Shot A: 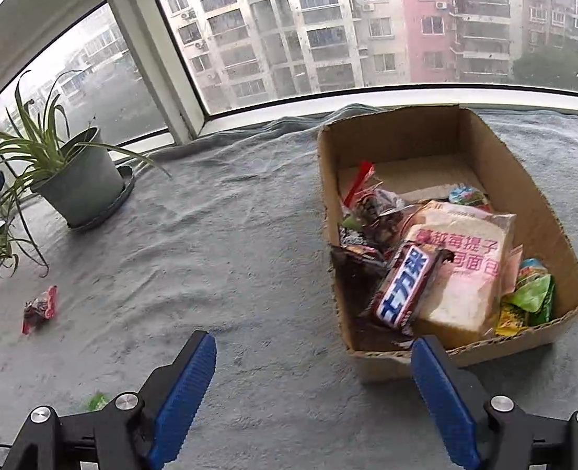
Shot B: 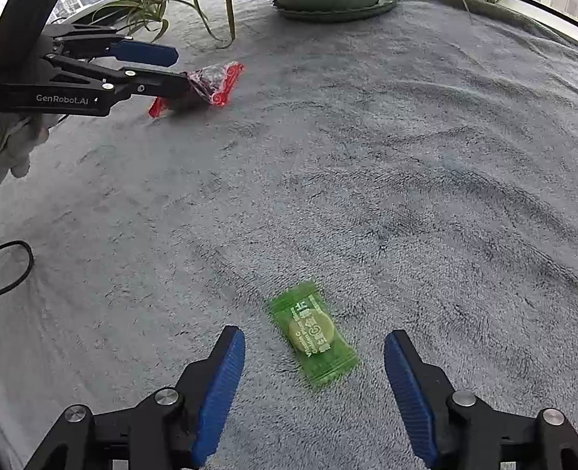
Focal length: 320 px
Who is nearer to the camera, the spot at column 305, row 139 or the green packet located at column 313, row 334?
the green packet located at column 313, row 334
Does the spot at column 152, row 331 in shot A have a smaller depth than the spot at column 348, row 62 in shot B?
no
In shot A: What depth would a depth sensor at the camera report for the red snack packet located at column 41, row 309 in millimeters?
326 mm
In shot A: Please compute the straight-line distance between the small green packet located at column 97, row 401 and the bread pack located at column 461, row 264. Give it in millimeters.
338 mm
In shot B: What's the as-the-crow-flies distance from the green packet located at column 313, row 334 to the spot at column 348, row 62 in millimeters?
220 mm
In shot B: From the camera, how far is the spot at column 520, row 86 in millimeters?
194 mm
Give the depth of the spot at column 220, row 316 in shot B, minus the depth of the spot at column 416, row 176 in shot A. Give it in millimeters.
-161 mm
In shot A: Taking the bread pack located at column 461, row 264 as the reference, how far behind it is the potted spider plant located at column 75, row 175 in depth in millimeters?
195 mm
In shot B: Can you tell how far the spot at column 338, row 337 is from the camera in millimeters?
141 mm
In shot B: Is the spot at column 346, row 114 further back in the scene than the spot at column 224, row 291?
yes
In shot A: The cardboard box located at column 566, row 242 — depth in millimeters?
161 mm
